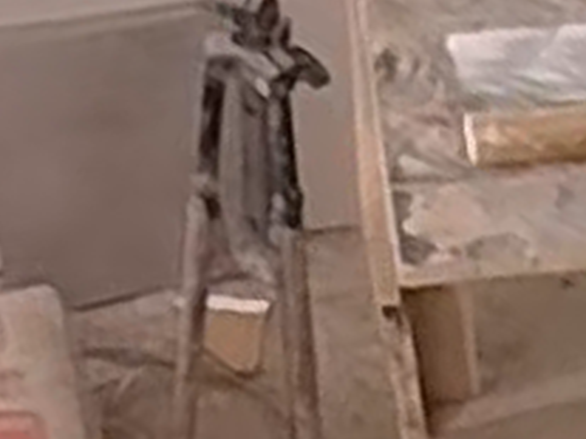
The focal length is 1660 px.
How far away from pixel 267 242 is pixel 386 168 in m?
0.32

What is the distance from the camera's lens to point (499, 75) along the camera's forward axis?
926 mm

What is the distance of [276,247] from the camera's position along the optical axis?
1.21 metres

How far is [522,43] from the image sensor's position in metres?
0.94

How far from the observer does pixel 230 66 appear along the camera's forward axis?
1084mm

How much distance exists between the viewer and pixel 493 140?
2.904ft

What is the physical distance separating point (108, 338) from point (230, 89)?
829mm

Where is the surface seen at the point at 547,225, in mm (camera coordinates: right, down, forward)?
(134, 3, 870)

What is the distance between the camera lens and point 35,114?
182.8cm

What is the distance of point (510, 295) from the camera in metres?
1.86

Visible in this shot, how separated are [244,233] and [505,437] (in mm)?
245

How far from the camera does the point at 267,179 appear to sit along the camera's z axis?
1.17 metres

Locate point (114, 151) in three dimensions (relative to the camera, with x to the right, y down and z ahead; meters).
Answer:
(-0.195, -0.076, 1.864)

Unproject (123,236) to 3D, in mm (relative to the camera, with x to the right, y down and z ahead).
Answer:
(-189, 18, 1895)

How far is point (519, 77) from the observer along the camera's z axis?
3.030 ft
